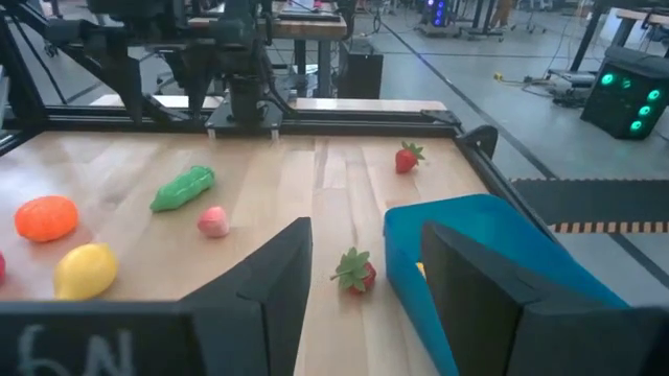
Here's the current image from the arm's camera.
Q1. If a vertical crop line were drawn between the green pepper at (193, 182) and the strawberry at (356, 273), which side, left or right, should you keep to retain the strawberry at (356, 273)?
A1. right

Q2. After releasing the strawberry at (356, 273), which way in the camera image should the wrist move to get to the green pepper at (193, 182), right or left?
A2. left

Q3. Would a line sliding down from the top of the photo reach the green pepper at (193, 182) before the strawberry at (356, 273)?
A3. yes

